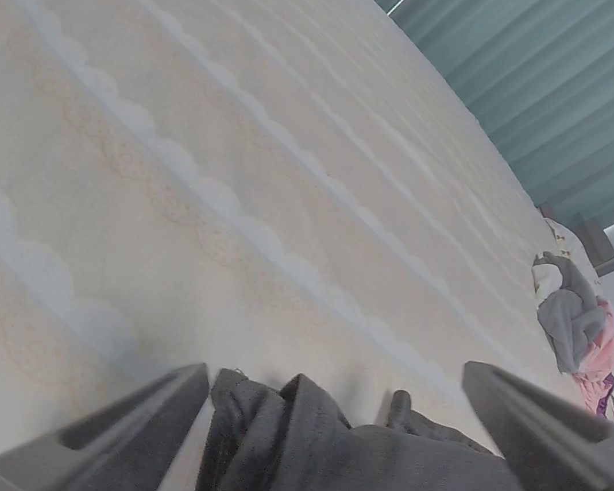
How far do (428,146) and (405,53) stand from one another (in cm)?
45.8

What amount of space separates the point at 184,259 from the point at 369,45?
519mm

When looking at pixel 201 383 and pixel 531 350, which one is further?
pixel 531 350

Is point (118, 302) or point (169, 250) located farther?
point (169, 250)

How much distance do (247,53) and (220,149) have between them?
11.5 cm

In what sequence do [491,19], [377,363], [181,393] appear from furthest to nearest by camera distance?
[491,19] → [377,363] → [181,393]

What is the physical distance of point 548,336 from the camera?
15.74 inches

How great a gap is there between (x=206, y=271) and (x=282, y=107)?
142mm

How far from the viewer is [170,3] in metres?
0.178

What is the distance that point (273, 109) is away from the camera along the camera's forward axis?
200 millimetres

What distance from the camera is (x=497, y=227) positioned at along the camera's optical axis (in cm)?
44.7

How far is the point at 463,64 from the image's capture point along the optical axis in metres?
1.138

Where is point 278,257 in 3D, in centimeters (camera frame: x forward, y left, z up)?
(15.1, 1.4, -0.6)

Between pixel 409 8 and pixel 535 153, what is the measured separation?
3.208 ft

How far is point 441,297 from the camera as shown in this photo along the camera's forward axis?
0.762 feet

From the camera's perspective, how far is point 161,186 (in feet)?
0.415

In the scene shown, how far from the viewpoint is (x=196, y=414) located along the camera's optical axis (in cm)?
9.3

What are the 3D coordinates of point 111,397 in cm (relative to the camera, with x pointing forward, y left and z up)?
(8.4, 6.5, -5.0)

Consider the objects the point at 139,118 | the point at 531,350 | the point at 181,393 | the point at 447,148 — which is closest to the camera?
the point at 181,393

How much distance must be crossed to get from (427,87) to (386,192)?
52.3cm

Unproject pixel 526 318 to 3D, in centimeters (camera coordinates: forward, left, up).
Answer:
(36.0, -31.4, -11.1)

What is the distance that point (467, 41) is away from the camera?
3.484ft

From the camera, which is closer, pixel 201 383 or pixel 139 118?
pixel 201 383
